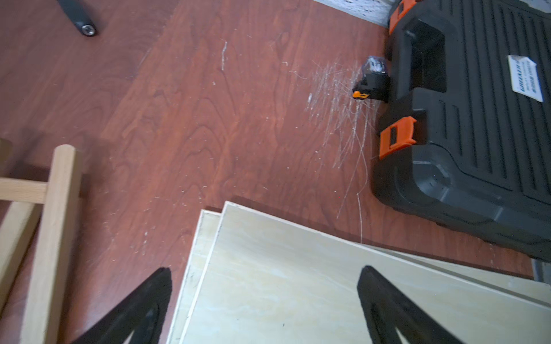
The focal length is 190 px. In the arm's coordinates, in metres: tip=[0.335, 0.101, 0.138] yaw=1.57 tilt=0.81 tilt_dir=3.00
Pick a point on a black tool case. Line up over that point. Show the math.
Black tool case: at (471, 178)
Spot straight below the gripper: (250, 258)
Error right in the image ≈ 0.222 m
Error up in the image ≈ 0.075 m
Image right, in the arm's axes = (cos(yaw), sin(yaw)) = (cos(1.57), sin(1.57)) = (0.001, 1.000)
Image up, in the arm's axes = (-sin(yaw), cos(yaw)) = (-1.000, 0.001)
Move = error right × image right + error up × image up = 0.222 × (0.001, 1.000) + 0.075 × (-1.000, 0.001) = (-0.075, 0.222) m
Target = tip + move = (0.335, 0.101) + (-0.075, 0.222) = (0.260, 0.323) m
Length of the move = √((-0.075)² + 0.222²) = 0.234 m
Lined up already (within 0.02 m)? 0.234 ≥ 0.02, so no
